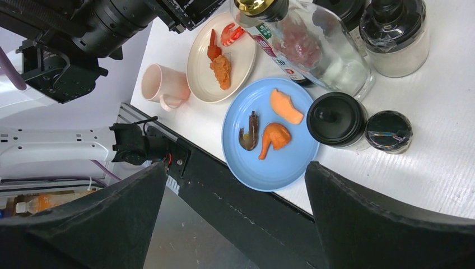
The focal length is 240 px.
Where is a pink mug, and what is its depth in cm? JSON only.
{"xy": [165, 89], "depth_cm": 54.2}
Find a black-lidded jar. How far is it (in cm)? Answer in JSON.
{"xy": [337, 116], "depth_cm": 26.7}
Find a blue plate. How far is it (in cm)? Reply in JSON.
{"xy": [268, 175], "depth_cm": 43.4}
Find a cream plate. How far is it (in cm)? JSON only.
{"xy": [240, 52], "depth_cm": 50.7}
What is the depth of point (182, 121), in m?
0.614
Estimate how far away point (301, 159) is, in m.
0.395
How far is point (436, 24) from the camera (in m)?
0.307
